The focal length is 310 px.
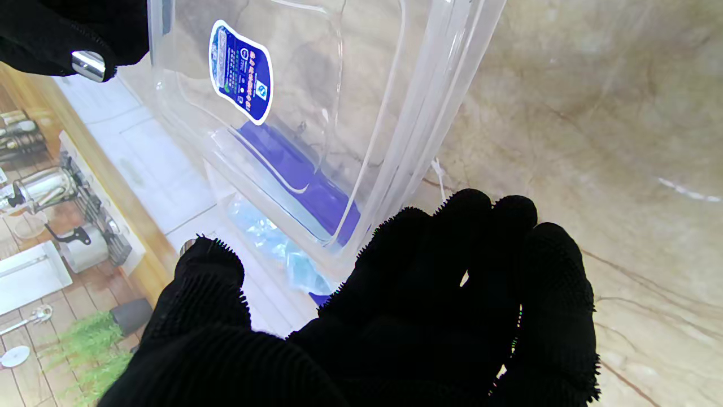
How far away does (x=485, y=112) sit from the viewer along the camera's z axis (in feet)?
0.487

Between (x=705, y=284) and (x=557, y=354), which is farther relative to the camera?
(x=705, y=284)

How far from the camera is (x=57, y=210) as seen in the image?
1.895ft

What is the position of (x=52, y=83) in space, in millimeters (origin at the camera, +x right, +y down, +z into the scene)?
(-699, -302, 703)

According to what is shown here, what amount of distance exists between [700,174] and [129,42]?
0.289m

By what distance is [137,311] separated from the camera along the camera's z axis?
0.507m

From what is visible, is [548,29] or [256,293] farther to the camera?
[256,293]

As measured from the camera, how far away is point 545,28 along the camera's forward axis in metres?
0.116

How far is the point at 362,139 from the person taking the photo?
217mm

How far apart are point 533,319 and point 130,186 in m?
0.762

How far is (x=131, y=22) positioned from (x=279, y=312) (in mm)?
458

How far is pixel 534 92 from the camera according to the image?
12.9 cm

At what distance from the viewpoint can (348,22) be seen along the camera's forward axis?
18.9 cm

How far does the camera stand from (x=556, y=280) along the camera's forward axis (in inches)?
3.57

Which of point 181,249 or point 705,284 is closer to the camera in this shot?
point 705,284

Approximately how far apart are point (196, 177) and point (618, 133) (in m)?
0.715

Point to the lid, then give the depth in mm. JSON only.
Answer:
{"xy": [361, 85], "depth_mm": 200}

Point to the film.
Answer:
(271, 243)

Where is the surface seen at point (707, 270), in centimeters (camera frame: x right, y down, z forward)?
(13.3, 2.1, 11.4)
